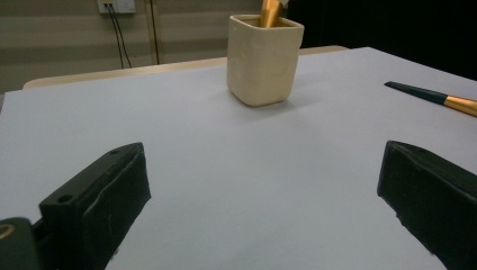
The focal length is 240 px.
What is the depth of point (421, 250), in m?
0.185
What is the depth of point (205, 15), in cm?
148.8
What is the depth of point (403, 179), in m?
0.079
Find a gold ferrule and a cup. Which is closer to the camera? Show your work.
Gold ferrule: pixel (270, 16), depth ≈ 33.8 cm
Cup: pixel (262, 50), depth ≈ 29.7 cm
Comparison: 29.7 < 33.8
Closer to the camera: cup
